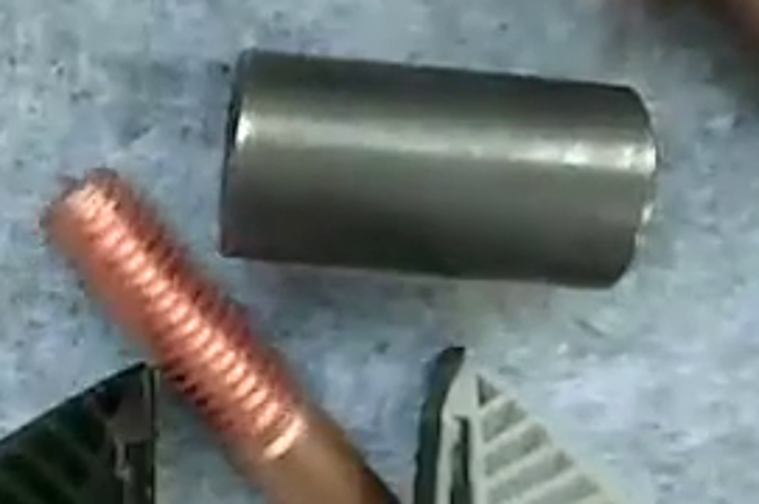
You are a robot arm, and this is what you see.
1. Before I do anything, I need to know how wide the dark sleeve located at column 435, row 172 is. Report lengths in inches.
It measures about 0.7 in.
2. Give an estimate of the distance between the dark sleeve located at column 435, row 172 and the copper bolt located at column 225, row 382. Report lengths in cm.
Around 2.4 cm, point to point.
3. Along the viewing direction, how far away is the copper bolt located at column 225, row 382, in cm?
Depth: 10.4 cm.
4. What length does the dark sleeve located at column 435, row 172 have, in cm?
3.3 cm, roughly.
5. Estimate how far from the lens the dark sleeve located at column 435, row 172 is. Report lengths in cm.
9.8 cm.
